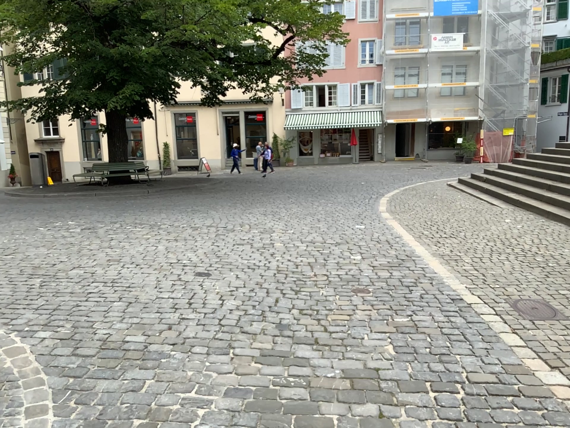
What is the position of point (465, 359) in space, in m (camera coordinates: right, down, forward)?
(1.27, 0.99, 3.27)

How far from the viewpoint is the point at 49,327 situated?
12.3 feet

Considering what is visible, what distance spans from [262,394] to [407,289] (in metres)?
2.44

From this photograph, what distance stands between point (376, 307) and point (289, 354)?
1.24 m

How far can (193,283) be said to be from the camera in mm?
4902

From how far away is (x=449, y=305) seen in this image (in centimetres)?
432

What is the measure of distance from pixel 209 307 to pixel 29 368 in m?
1.52

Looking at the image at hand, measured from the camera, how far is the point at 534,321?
12.9 ft

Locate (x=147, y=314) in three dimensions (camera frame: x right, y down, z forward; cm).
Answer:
(-112, 84, 402)

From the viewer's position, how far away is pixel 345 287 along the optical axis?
191 inches

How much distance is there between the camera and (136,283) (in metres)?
4.89

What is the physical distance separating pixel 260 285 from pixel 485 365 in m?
2.32

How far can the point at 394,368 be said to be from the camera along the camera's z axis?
3129mm

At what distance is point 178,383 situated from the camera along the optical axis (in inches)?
114

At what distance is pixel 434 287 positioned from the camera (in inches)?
190

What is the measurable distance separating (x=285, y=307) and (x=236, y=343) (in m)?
0.85

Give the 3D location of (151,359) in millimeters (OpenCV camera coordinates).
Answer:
(-865, 970, 3203)
